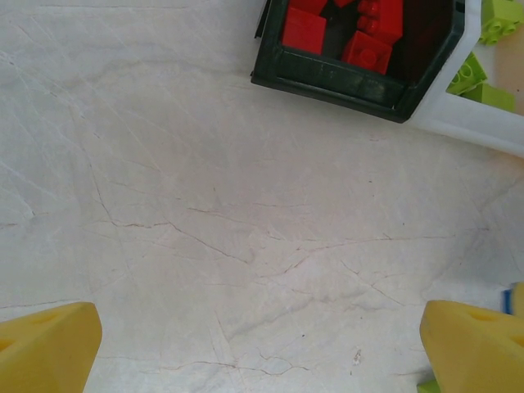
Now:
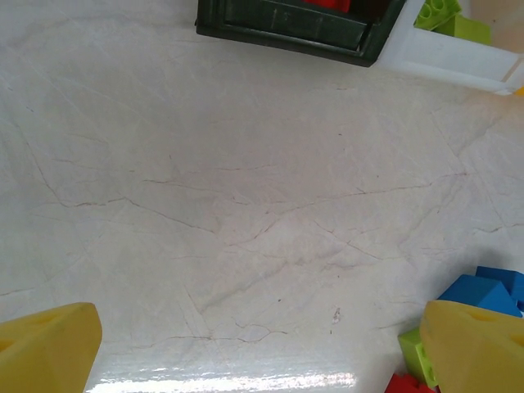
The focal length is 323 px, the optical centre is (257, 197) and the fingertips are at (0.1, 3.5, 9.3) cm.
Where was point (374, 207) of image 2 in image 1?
[399, 253]
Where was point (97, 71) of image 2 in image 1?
[158, 107]
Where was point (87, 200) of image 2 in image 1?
[135, 221]
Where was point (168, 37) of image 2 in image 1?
[223, 82]
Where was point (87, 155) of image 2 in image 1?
[140, 180]
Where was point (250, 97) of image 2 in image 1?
[290, 141]
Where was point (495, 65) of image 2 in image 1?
[518, 130]
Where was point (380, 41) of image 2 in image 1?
[414, 101]
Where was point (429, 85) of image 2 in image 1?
[455, 143]
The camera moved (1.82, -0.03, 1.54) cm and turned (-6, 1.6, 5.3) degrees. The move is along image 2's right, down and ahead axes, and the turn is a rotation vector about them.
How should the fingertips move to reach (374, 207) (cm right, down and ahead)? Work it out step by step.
Match in image 1: (399, 253)
Lens distortion: small
Corrected for the turn = (399, 253) rotated by (6, -1.6, -5.3) degrees = (390, 206)
Parallax in x = 390 - 374 = 16 px
Pixels from centre = 390 - 257 = 133 px
Depth = (focal length · move right - pixels from centre · move ahead) / parallax = (323 · 1.82 - 133 · 1.54) / 16 = (587.86 - 204.82) / 16 = 383.04 / 16 = 23.9 cm
Right of the camera ≈ 8.8 cm
Down from the camera ≈ 0.8 cm
Offset = (right, down, depth) - fingertips = (8.8, 0.8, 23.9) - (0.1, 3.5, 9.3) = (8.7, -2.7, 14.6) cm
Would closing now pinch that exact spot? no
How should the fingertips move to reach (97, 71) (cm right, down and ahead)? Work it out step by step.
Match in image 1: (158, 107)
Lens distortion: small
Corrected for the turn = (158, 107) rotated by (6, -1.6, -5.3) degrees = (135, 79)
Parallax in x = 135 - 97 = 38 px
Pixels from centre = 135 - 257 = -122 px
Depth = (focal length · move right - pixels from centre · move ahead) / parallax = (323 · 1.82 - (-122) · 1.54) / 38 = (587.86 - (-187.88)) / 38 = 775.74 / 38 = 20.4 cm
Right of the camera ≈ -10.3 cm
Down from the camera ≈ -8.1 cm
Offset = (right, down, depth) - fingertips = (-10.3, -8.1, 20.4) - (0.1, 3.5, 9.3) = (-10.4, -11.6, 11.1) cm
Would closing now pinch that exact spot? no
